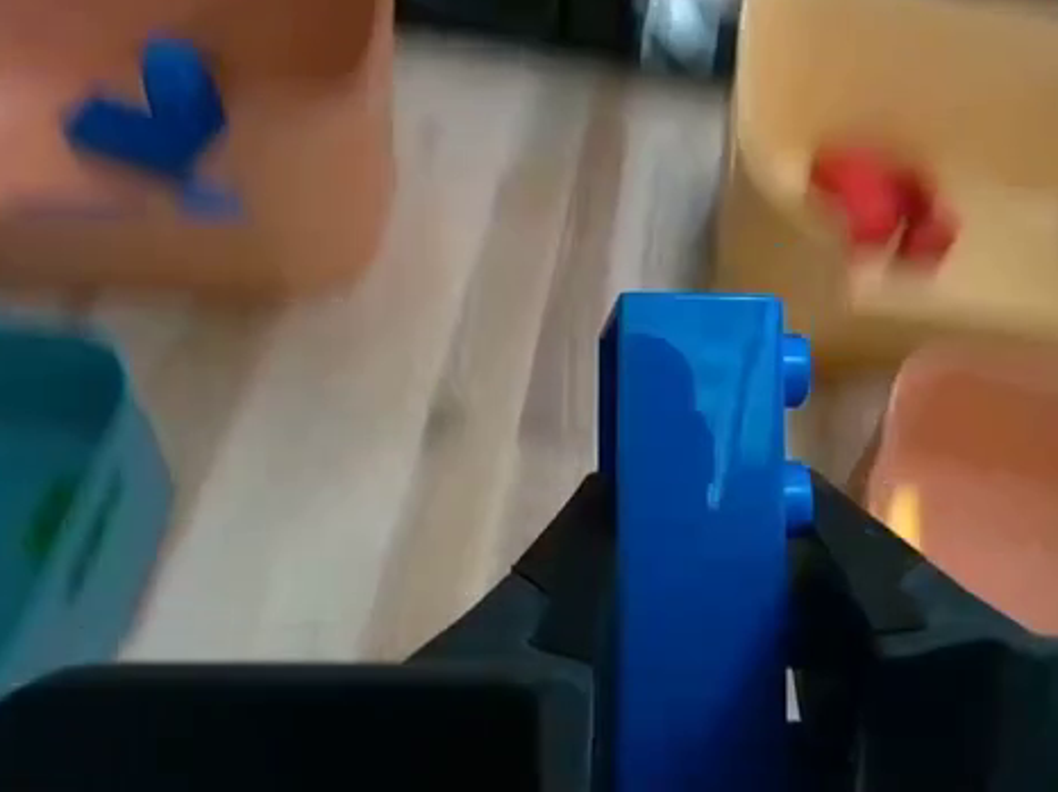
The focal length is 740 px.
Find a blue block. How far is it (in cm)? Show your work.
Position in the image: (707, 368)
Endpoints: (618, 542), (786, 542)
Apparent size = 786 - 618 = 168 px
Physical size ≈ 1.9 cm
Distance from the camera = focal length · physical size / apparent size = 740 · 1.9 / 168 = 8.4 cm
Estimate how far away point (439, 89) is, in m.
0.47
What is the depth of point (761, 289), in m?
0.35
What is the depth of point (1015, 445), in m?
0.34
